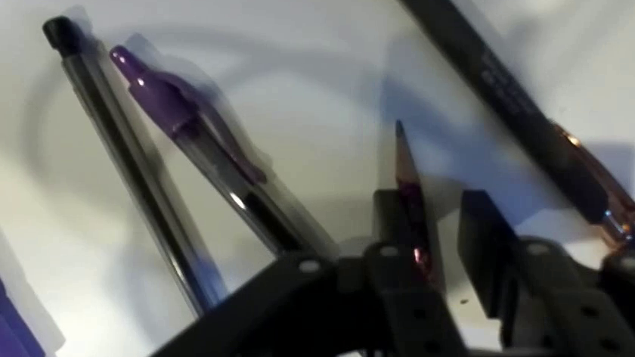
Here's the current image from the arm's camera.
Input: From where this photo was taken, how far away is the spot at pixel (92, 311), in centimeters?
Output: ~18cm
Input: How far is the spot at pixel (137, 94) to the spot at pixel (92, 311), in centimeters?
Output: ~7cm
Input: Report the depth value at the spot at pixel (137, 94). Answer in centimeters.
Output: ~16cm
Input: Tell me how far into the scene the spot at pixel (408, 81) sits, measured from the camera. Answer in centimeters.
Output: ~16cm
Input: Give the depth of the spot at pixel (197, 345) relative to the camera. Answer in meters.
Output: ~0.10m
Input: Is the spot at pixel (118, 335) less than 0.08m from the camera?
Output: Nope
